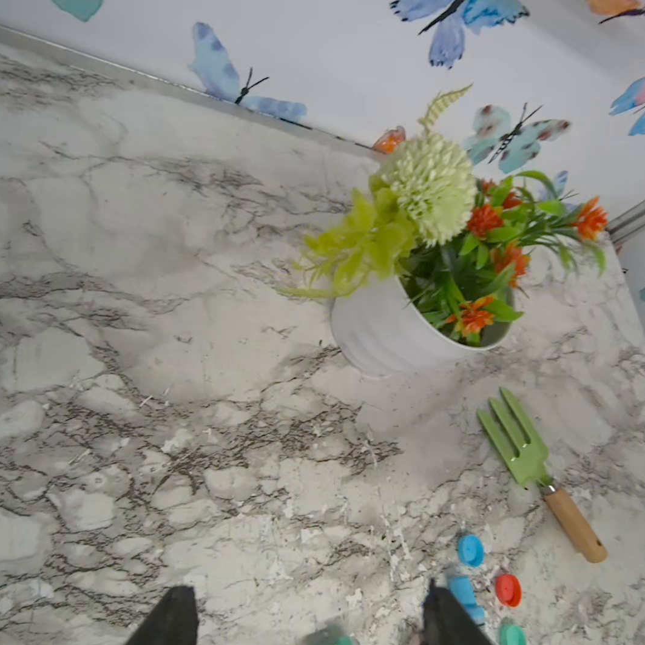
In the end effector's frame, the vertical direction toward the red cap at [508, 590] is down.
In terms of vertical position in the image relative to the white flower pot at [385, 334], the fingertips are further down.
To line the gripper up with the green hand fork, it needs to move 25 centimetres to the right.
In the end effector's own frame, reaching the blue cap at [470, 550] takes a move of 15 centimetres to the right, 22 centimetres down and 21 centimetres forward.
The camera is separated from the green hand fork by 45 centimetres.
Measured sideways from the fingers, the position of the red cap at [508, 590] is 19 centimetres to the right.
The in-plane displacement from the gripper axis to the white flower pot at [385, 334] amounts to 6 centimetres to the right and 3 centimetres down.
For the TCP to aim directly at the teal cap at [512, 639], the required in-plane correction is 19 centimetres to the right and 29 centimetres down.
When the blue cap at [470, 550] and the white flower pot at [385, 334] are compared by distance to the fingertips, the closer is the white flower pot.
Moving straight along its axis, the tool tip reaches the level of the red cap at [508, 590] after 20 centimetres.
